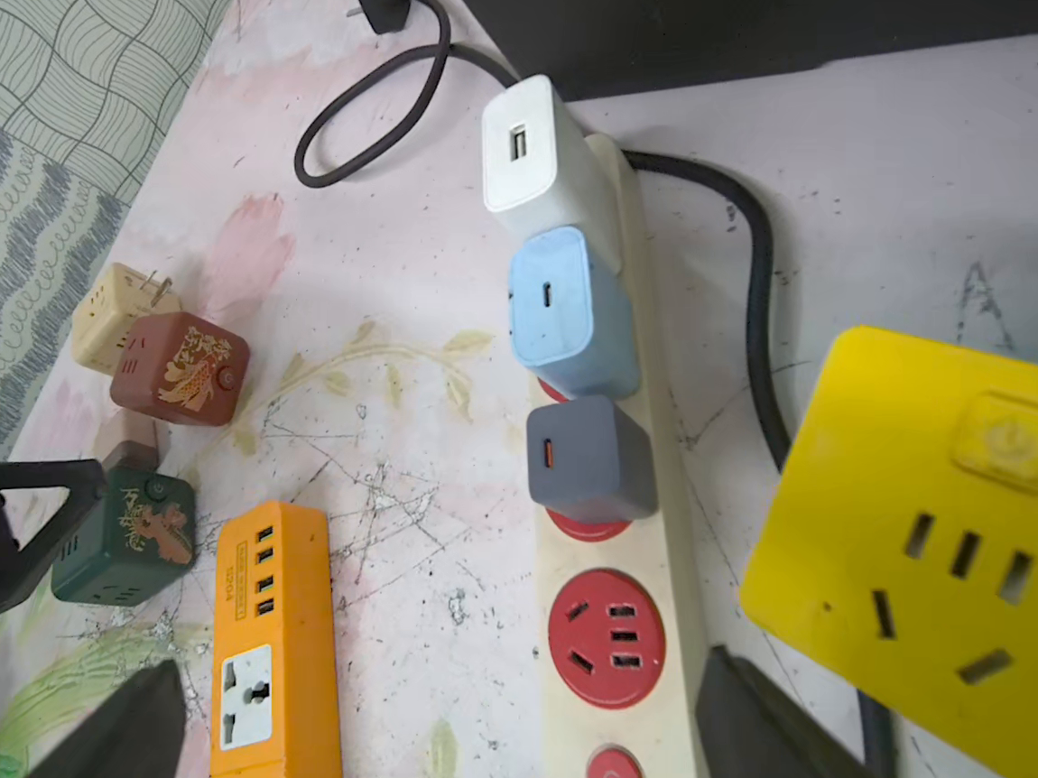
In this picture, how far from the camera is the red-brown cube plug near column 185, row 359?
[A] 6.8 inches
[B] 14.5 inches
[B]
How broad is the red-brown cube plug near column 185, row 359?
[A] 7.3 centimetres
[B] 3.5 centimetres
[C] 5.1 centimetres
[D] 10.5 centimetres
[A]
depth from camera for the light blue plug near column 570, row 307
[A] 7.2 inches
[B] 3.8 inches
[A]
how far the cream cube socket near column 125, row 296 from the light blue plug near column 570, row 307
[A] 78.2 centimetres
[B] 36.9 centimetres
[B]
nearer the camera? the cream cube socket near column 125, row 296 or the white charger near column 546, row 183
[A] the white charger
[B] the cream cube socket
[A]
